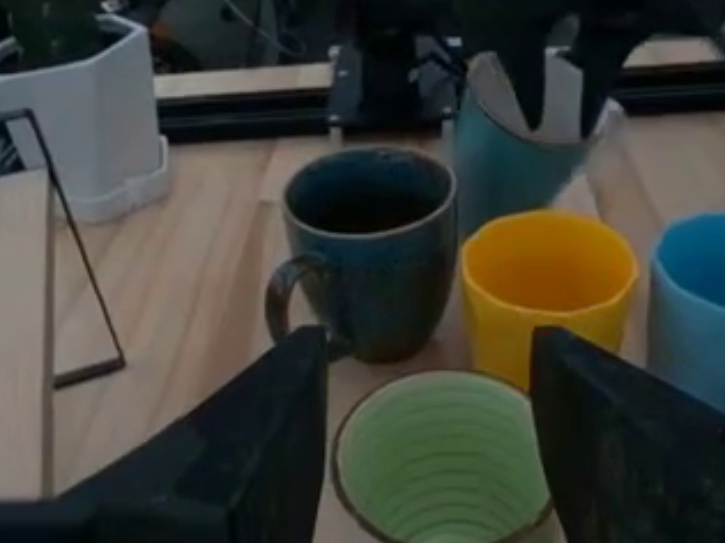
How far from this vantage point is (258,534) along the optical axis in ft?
0.22

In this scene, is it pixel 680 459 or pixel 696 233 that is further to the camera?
pixel 696 233

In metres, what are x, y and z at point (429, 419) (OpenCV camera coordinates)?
(0.028, 0.061, 0.313)

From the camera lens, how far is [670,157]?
640 millimetres

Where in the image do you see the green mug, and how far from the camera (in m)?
[436, 472], 0.320 m

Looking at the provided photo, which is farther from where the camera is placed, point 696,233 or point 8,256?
point 696,233

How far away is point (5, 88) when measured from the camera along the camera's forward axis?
0.56m

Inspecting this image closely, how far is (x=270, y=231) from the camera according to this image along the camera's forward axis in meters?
0.60

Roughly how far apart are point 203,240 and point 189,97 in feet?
0.85

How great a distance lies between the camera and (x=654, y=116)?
70.2 cm

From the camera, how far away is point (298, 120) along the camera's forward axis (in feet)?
2.40

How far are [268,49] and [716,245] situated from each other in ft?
10.13

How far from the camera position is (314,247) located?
39.5 cm

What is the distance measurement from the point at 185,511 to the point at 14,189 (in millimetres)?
377

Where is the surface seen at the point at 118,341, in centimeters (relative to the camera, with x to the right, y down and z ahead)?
(-16.5, 4.7, 51.0)

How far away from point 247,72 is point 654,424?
861 mm

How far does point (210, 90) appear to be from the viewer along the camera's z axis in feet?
2.77
